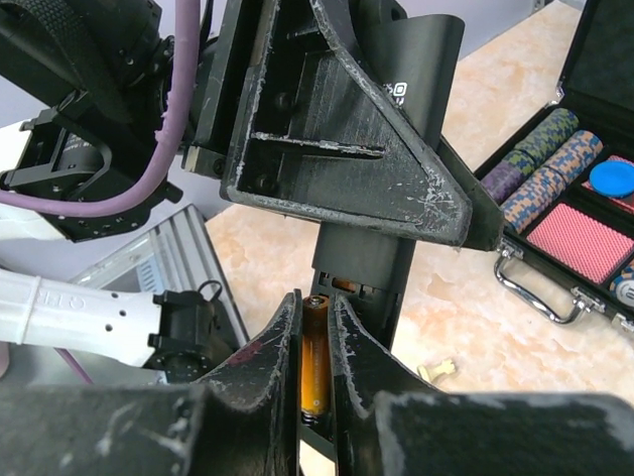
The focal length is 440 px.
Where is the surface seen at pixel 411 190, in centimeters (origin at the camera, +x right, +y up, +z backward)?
(2.7, 1.4, -12.4)

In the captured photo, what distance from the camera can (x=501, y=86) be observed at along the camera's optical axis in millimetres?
666

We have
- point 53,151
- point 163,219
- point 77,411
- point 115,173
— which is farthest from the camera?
point 163,219

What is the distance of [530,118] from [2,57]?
0.618m

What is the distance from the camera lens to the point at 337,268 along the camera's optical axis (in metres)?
0.147

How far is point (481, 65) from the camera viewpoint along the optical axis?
70.6 centimetres

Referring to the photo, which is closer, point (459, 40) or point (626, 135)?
point (459, 40)

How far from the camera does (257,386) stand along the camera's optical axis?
75 millimetres

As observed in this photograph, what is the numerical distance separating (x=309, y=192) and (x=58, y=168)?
0.567 ft

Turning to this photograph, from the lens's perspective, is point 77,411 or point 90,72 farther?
point 90,72

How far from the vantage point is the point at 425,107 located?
0.134m

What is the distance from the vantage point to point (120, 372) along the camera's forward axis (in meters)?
0.626

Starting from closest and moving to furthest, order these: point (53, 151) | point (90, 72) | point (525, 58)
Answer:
point (90, 72) < point (53, 151) < point (525, 58)

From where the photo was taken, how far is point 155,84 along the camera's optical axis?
0.213 metres

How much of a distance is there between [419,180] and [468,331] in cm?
41.2

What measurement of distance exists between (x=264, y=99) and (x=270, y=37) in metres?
0.021

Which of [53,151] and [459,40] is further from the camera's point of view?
[53,151]

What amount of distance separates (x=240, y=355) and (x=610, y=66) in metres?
0.606

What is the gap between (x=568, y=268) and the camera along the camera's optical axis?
44.4 cm

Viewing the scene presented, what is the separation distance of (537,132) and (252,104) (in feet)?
1.645

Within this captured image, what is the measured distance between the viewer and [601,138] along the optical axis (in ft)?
1.721

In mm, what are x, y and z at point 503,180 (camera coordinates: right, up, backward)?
(227, 70, -523)

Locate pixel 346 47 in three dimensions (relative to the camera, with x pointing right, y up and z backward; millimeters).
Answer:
(9, 59, -136)
